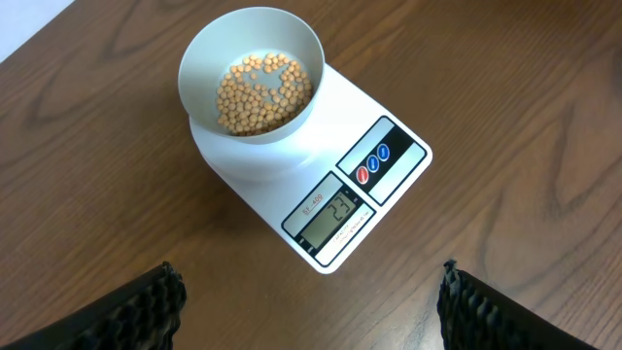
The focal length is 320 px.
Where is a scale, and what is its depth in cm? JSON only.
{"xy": [323, 180], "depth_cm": 28.7}
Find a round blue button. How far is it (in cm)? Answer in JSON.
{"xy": [372, 160], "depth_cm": 29.0}
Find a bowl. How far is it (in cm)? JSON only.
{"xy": [256, 30], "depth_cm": 28.0}
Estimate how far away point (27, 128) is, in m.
0.355
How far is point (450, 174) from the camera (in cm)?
29.8
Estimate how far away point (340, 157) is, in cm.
29.1
